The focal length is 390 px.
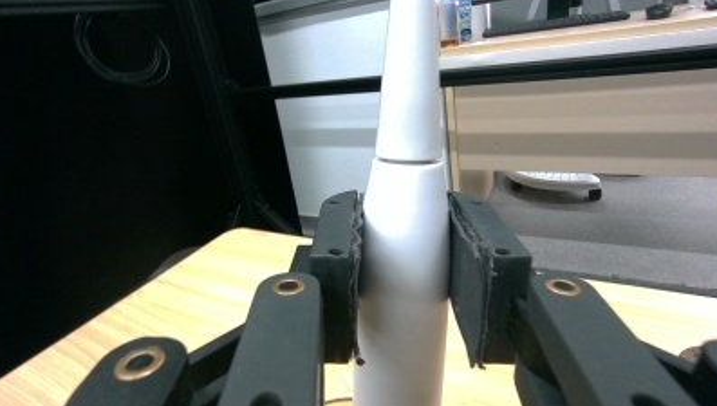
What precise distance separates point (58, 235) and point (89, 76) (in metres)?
0.440

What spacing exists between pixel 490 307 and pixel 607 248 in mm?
1474

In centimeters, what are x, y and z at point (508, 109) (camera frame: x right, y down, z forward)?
(46.3, -29.0, 119.6)

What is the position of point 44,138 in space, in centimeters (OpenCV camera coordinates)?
(-80.5, -16.7, 101.7)

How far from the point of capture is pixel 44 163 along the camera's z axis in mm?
1023

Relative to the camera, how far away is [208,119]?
4.437 feet

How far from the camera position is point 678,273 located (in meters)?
1.138

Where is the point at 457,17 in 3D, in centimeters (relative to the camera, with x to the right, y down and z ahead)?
(31.1, -58.3, 121.2)

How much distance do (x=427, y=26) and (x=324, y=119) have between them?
1.430 meters

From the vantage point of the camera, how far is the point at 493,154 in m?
1.288

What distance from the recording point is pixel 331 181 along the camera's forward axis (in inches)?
62.94

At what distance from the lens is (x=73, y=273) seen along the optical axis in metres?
1.107

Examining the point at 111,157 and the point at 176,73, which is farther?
the point at 176,73

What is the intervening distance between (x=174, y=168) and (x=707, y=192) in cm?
199.9

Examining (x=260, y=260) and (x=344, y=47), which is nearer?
(x=260, y=260)

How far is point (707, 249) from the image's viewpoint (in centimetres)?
120.8

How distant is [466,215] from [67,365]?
43.9 centimetres

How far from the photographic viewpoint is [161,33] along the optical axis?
4.038 feet

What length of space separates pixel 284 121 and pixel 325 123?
0.194 metres

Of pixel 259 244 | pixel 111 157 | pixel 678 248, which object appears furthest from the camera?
pixel 678 248

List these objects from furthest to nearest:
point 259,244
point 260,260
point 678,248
point 678,248 → point 259,244 → point 260,260

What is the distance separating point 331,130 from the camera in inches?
58.69

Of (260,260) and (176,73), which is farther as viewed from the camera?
(176,73)
